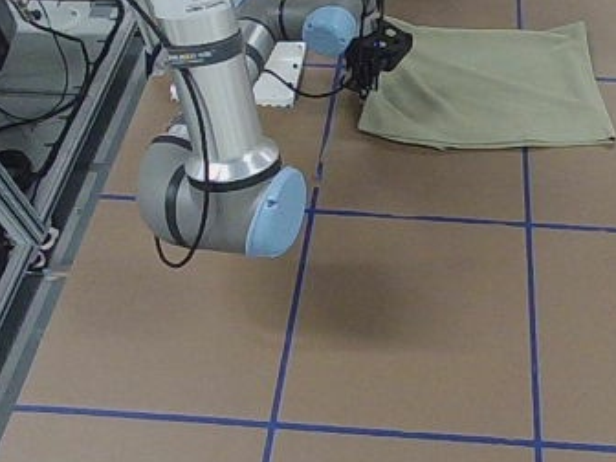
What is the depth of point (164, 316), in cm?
112.5
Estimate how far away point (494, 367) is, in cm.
107.3
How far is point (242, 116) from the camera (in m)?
0.776
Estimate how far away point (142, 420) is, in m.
1.020
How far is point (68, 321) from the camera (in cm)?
111.8
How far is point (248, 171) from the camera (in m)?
0.794
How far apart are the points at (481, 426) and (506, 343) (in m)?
0.144
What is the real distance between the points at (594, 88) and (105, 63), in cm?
188.9
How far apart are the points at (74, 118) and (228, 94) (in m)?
1.903
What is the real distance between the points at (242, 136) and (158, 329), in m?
0.477
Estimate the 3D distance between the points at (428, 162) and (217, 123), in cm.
61.7
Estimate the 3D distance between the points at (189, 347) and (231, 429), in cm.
16.3
